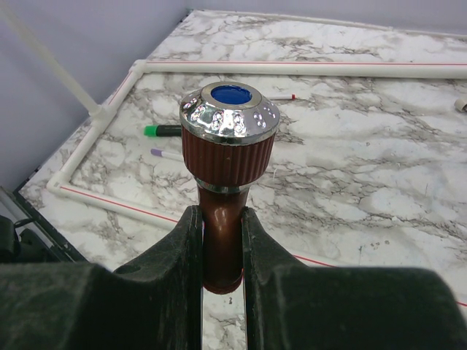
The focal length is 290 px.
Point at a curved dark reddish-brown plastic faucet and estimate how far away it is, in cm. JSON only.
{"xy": [229, 120], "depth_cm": 9.6}
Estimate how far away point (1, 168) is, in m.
0.681
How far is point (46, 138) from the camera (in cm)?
73.4
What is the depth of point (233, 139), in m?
0.095
